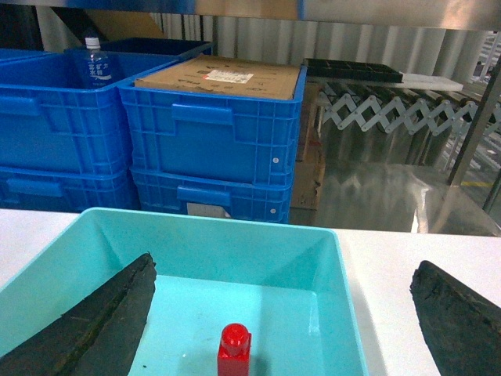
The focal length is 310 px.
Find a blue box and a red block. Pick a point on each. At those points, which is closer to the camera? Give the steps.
Blue box: pixel (329, 259), depth: about 37.7 cm
Red block: pixel (233, 351), depth: about 29.7 cm
Compare the depths: 29.7 < 37.7
Closer to the camera: red block
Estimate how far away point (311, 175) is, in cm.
103.1
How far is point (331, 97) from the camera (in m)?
1.43
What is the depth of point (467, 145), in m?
1.21
